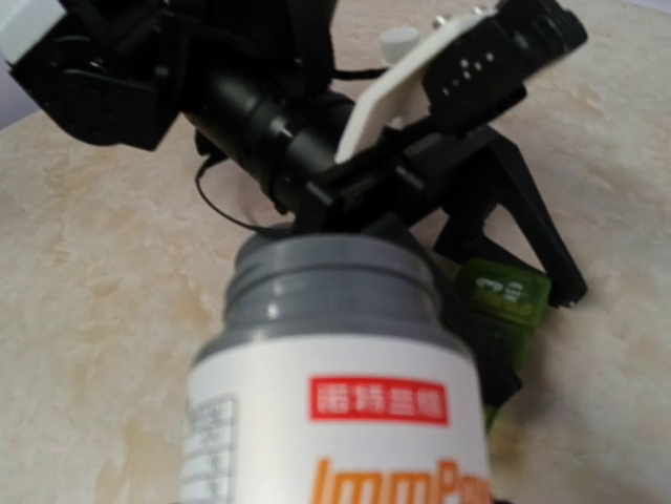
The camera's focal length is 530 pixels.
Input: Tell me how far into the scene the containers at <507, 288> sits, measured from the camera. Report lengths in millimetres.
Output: Its depth is about 223 millimetres.
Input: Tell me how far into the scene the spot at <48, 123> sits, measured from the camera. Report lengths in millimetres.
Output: Its depth is about 538 millimetres.
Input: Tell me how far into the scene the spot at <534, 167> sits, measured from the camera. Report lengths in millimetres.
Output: Its depth is about 319 millimetres.
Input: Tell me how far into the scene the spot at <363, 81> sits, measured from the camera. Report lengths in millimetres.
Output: Its depth is about 447 millimetres.
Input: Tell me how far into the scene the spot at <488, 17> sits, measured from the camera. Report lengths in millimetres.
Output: Its depth is about 149 millimetres.
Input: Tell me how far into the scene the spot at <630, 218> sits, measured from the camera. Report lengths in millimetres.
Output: Its depth is about 271 millimetres.
